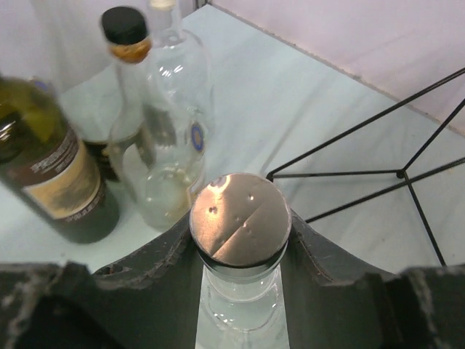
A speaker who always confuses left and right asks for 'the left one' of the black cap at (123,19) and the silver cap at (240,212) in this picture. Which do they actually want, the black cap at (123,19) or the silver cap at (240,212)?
The silver cap
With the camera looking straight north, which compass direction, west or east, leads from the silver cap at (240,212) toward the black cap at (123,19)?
West
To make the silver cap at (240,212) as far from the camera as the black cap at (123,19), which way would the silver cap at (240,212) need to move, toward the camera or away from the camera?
Away from the camera
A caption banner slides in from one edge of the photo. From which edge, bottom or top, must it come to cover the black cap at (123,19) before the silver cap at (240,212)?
Top
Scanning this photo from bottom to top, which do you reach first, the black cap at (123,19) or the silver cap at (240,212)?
The silver cap
